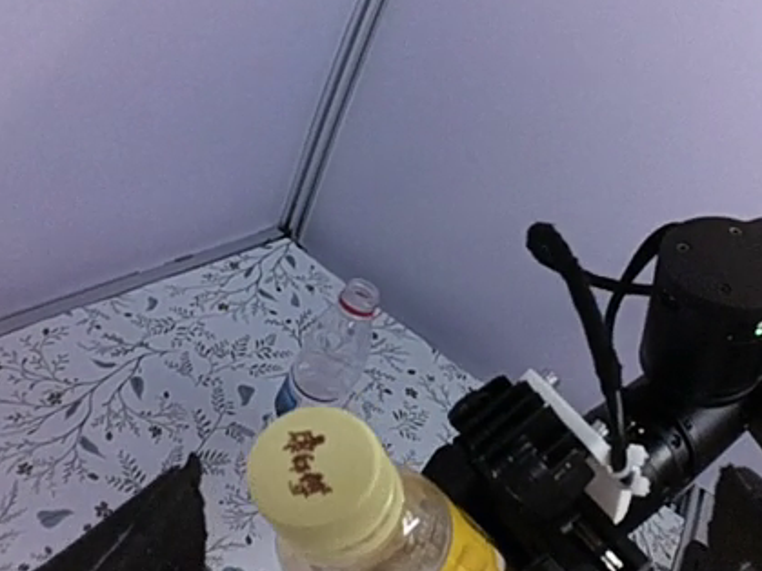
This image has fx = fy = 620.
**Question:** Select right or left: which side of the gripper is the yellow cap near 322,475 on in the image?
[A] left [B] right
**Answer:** A

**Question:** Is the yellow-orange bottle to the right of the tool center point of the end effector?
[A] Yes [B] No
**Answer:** B

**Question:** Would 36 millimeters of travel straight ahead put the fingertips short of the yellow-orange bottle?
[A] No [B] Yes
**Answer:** A

